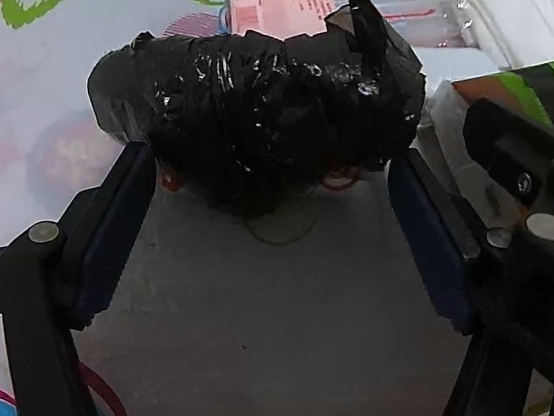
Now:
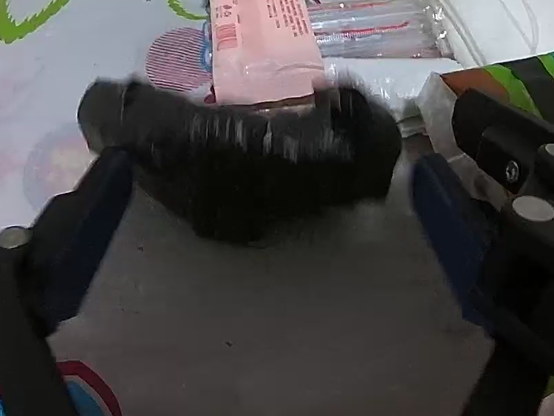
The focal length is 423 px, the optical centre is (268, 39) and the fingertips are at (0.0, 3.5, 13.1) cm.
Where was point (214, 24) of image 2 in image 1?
[233, 7]
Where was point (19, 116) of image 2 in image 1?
[24, 103]
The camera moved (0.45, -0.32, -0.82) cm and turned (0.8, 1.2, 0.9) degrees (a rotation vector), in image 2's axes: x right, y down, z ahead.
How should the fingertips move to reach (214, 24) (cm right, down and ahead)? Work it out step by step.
Same point in image 1: (233, 7)
Lens distortion: small
Without the rotation = (233, 7) rotated by (-0.8, -1.2, -0.9) degrees = (224, 14)
Parallax in x = 224 − 214 = 10 px
Pixels from centre = 224 − 268 = -44 px
Depth = (focal length × move right − pixels from centre × move ahead) ÷ parallax = (423 × 0.45 − (-44) × (-0.82)) ÷ 10 = (190.35 − 36.08) ÷ 10 = 154.27 ÷ 10 = 15.4 cm
Right of the camera = (x − centre x) × depth ÷ focal length = (214 − 268) × 15.4 ÷ 423 = -2.0 cm
Down from the camera = (y − centre y) × depth ÷ focal length = (24 − 39) × 15.4 ÷ 423 = -0.5 cm
Offset = (right, down, depth) − fingertips = (-2.0, -0.5, 15.4) − (0.0, 3.5, 13.1) = (-2.0, -4.0, 2.3) cm
Would closing now pinch that exact spot? no
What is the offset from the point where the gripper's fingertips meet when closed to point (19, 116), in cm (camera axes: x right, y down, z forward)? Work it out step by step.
Same point in image 1: (24, 103)
Lens distortion: too large to triangulate
Estimated depth ≈ 16.0 cm
Right of the camera ≈ -10.9 cm
Down from the camera ≈ 3.4 cm
Offset = (right, down, depth) − fingertips = (-10.9, 3.4, 16.0) − (0.0, 3.5, 13.1) = (-10.9, -0.1, 2.9) cm
Would closing now pinch that exact spot? no
